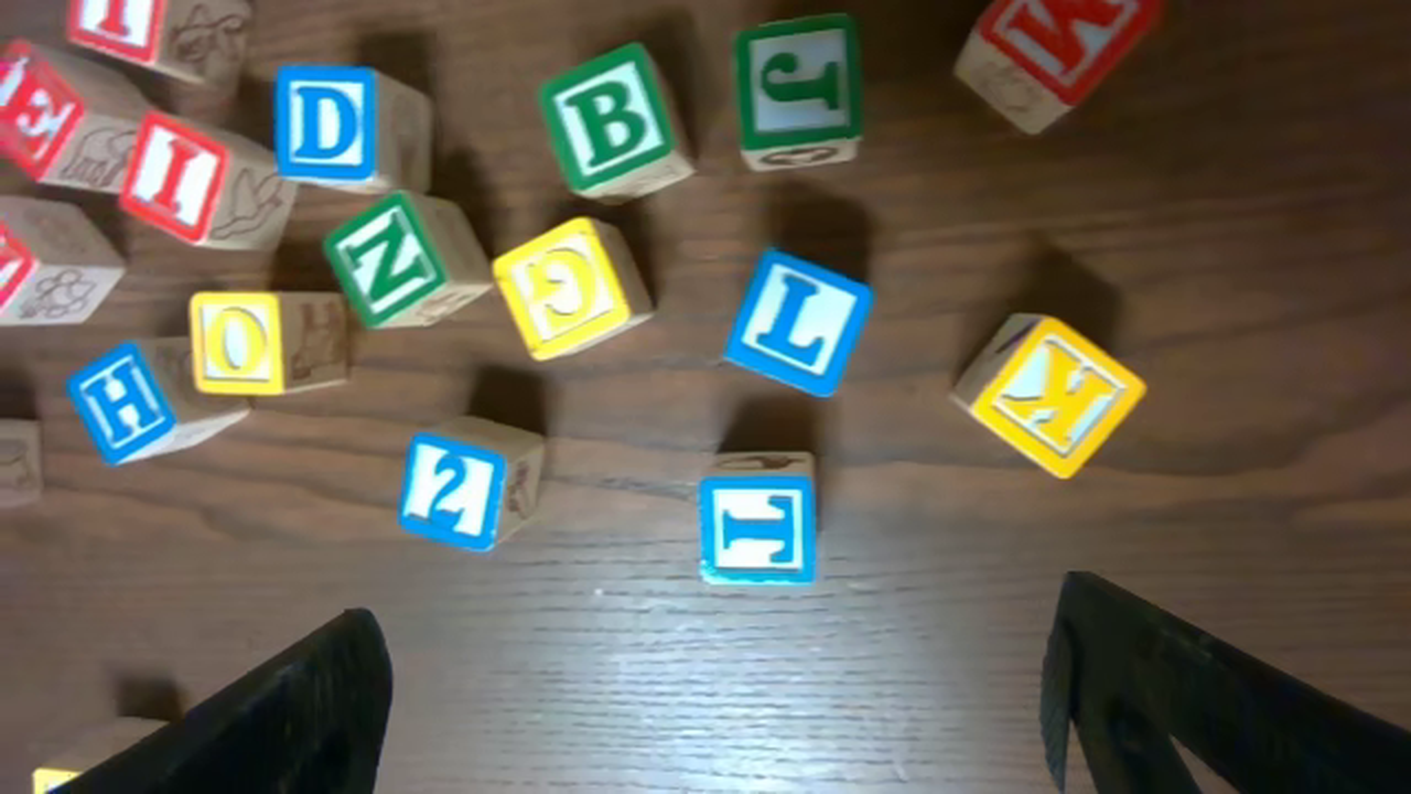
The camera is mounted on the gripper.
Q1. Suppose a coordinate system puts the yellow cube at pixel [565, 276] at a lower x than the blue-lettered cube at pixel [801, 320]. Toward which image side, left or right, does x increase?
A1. right

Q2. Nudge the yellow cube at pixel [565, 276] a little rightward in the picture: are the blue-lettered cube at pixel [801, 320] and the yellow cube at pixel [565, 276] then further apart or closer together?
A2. closer together

